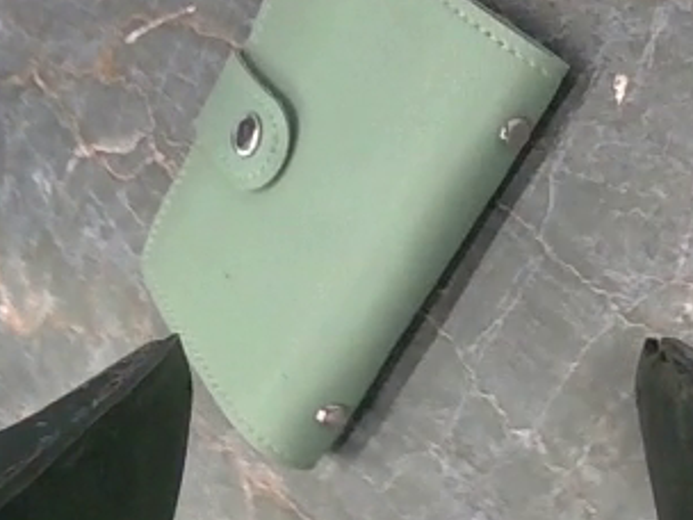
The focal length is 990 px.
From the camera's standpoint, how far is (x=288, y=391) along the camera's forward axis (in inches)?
8.31

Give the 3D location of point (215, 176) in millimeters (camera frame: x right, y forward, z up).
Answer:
(-30, 233, 19)

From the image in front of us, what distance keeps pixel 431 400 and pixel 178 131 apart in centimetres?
11.7

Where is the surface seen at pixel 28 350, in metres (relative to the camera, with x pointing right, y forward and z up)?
(-0.101, 0.325, -0.029)

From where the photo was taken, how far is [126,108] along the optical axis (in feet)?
0.979

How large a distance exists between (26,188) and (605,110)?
219 mm

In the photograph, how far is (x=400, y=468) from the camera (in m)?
0.211

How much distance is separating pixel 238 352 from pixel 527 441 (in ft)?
0.226

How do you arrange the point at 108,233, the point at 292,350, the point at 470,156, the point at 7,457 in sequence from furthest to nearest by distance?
the point at 108,233
the point at 292,350
the point at 470,156
the point at 7,457

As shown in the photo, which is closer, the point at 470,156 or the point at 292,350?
the point at 470,156

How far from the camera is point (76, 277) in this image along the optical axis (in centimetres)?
31.0

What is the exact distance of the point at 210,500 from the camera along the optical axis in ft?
0.833

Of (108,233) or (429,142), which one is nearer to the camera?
(429,142)

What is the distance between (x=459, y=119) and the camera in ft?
0.616

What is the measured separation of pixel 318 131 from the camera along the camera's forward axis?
0.691 ft

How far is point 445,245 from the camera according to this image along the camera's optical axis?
19.6 centimetres

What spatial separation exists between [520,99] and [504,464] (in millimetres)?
71

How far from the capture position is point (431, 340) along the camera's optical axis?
0.207 meters

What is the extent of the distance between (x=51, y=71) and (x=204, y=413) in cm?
14.0

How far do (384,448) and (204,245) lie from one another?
0.209 ft

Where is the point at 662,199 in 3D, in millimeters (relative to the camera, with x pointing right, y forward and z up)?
(57, 173, 11)

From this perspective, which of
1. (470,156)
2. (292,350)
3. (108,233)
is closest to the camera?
(470,156)

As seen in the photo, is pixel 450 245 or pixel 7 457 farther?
pixel 450 245
